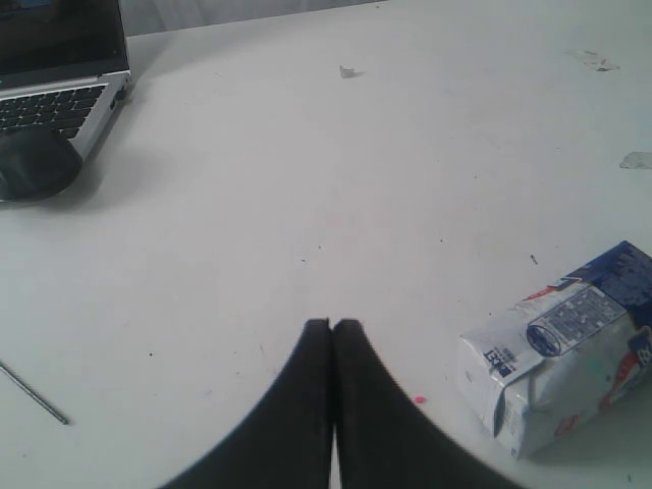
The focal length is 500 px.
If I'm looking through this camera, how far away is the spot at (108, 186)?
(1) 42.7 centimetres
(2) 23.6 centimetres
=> (1)
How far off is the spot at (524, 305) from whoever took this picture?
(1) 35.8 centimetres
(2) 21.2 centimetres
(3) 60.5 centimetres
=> (2)
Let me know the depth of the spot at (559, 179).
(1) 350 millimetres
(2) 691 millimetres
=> (1)
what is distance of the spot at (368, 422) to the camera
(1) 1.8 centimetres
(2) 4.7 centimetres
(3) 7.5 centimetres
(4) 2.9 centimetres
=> (3)
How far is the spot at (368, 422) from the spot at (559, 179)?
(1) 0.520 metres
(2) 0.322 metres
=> (2)
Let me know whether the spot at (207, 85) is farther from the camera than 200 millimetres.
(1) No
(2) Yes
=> (2)
